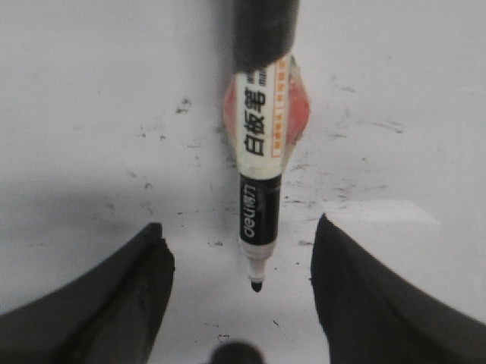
[INFO] the black-and-white whiteboard marker at x=259, y=151 lateral position vs fingertips: right: 0.5 cm
[INFO] vertical error from the gripper's centerline to the black-and-white whiteboard marker at x=259, y=151, wrist view: up: 3.5 cm
[INFO] depth of the black-and-white whiteboard marker at x=259, y=151: 11.6 cm
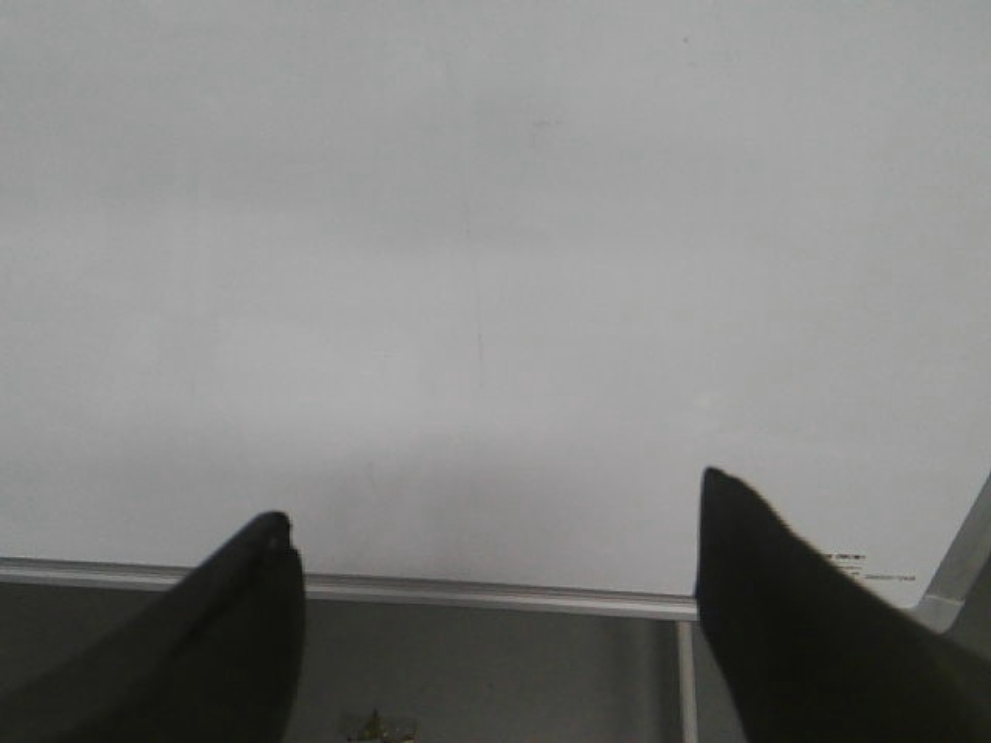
[INFO] vertical error from the gripper's centerline to the whiteboard at x=496, y=234, wrist view: up: 1.3 cm
[INFO] depth of the whiteboard at x=496, y=234: 28.8 cm
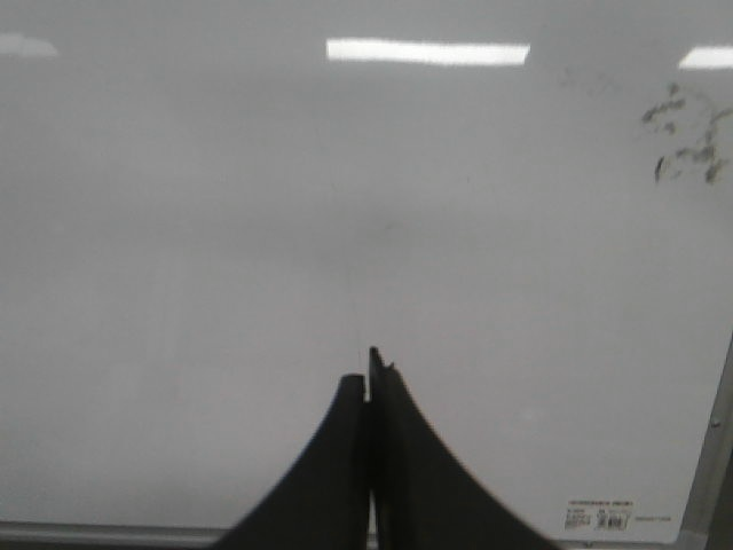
[INFO] vertical error from the gripper's centerline to the small printed sticker at x=600, y=516, wrist view: down: 24.1 cm
[INFO] depth of the small printed sticker at x=600, y=516: 40.4 cm
